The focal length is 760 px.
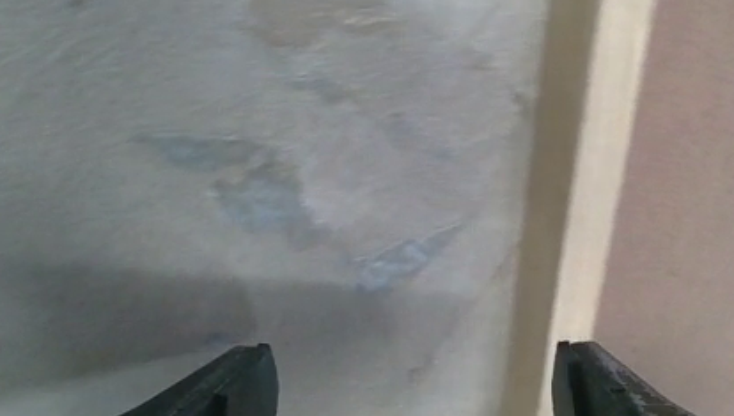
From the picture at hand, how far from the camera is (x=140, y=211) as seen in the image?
135 mm

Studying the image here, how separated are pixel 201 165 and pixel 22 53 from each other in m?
0.033

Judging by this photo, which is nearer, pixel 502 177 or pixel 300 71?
pixel 300 71

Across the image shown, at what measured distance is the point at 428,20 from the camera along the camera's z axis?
0.144 m

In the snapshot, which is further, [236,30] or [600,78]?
[600,78]

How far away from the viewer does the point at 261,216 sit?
0.147 m

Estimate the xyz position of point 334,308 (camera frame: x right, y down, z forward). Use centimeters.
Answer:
(-0.7, 2.2, 16.6)

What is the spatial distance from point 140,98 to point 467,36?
0.204 ft

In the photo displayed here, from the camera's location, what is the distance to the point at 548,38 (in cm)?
15.9

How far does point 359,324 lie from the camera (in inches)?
6.75

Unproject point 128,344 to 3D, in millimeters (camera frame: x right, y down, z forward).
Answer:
(-44, 25, 146)

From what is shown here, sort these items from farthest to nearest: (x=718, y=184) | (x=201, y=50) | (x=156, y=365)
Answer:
(x=718, y=184) > (x=156, y=365) > (x=201, y=50)

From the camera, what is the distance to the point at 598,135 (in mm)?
169

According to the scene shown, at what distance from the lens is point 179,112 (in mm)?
130

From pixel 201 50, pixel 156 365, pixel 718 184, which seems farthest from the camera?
pixel 718 184

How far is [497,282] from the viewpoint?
0.611 ft

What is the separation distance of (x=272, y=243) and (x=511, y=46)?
63 mm

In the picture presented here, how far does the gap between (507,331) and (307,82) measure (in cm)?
9.4

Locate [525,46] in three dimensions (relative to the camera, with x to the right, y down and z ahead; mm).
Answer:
(33, -34, 157)

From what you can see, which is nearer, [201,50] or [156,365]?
[201,50]

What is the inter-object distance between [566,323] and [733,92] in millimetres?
76

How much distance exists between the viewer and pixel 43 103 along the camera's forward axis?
12.0 cm

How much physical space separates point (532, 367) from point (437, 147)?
0.078 meters
